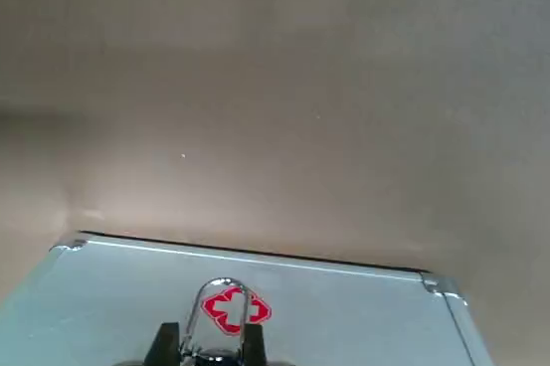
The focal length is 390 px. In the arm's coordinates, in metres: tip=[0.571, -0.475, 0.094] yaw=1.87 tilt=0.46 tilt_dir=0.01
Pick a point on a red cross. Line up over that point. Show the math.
Red cross: at (260, 310)
Going straight down, the gripper lands at: (213, 344)
Gap right in the image ≈ 0.016 m
Gap up in the image ≈ -0.016 m (measured in the arm's xy plane; from this camera angle, the point appears above the landing spot)
Image right, in the arm's axes = (cos(yaw), sin(yaw)) = (cos(1.87), sin(1.87)) = (-0.295, 0.956)
Image up, in the arm's axes = (-sin(yaw), cos(yaw)) = (-0.956, -0.295)
Move = gap right · image right + gap up · image up = 0.016 · (-0.295, 0.956) + (-0.016) · (-0.956, -0.295) = (0.011, 0.020) m
New position = tip + move = (0.571, -0.475) + (0.011, 0.020) = (0.582, -0.455) m
Length of the move = √(0.011² + 0.020²) = 0.023 m
Lined up to begin with (within 0.02 m)? 0.023 ≥ 0.02, so no
